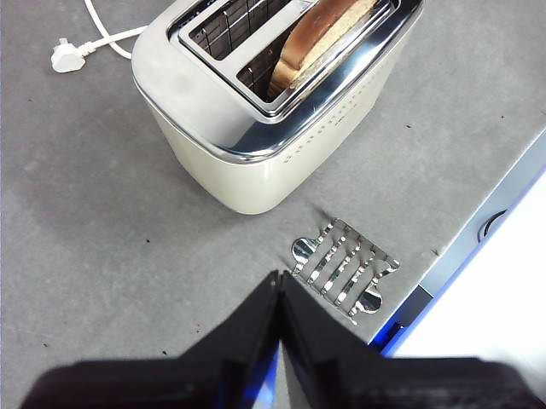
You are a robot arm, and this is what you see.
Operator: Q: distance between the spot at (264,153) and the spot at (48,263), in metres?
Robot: 0.300 m.
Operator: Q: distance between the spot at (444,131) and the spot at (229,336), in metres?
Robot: 0.482 m.
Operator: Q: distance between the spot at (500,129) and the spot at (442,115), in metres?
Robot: 0.076 m.
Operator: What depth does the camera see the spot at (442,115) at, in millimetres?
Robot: 503 mm.
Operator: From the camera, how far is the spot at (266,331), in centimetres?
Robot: 9.6 cm.
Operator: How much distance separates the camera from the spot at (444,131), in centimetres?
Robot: 49.7 cm.
